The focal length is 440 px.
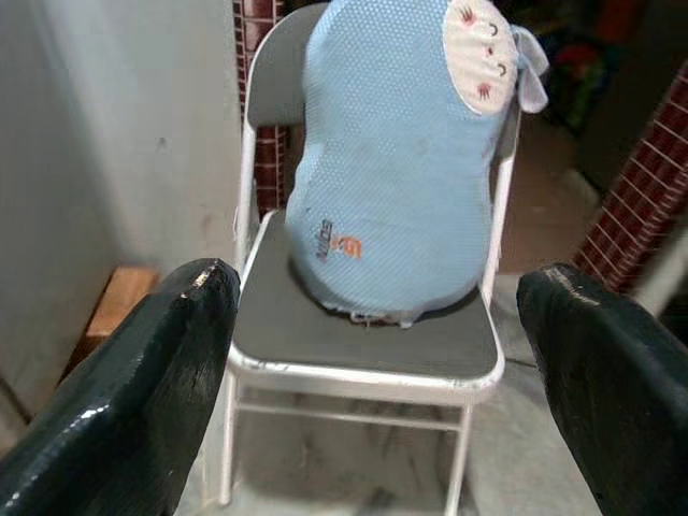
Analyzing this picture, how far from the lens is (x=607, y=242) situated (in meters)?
1.137

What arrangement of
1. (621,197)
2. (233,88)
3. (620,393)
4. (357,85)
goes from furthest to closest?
(621,197), (233,88), (357,85), (620,393)

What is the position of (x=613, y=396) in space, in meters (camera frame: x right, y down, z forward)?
(0.043, 0.022, 0.068)

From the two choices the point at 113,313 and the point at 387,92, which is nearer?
the point at 387,92

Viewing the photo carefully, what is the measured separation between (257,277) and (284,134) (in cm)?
30.4

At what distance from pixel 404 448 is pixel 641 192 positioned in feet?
2.706

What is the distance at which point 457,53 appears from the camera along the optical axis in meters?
0.588

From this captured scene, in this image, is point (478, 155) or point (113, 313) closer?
point (478, 155)

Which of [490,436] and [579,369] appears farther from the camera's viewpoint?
[490,436]

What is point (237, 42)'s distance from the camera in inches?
27.93

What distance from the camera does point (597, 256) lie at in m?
1.170

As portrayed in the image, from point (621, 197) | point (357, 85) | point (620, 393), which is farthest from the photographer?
point (621, 197)

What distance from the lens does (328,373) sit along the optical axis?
0.548m

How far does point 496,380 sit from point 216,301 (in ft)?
1.809

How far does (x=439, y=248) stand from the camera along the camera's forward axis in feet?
1.975

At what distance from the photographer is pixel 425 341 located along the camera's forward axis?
0.596 meters

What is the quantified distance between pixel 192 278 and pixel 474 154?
0.587 metres

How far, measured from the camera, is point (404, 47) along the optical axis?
1.912ft

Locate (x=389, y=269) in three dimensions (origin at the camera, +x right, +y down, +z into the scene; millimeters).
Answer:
(64, 21, 592)

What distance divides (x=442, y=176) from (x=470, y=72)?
0.147 meters

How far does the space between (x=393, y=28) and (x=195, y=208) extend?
0.546 metres

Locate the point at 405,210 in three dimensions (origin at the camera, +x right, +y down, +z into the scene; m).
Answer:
(0.087, -0.061, 0.599)

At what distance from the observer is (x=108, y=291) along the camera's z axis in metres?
0.889
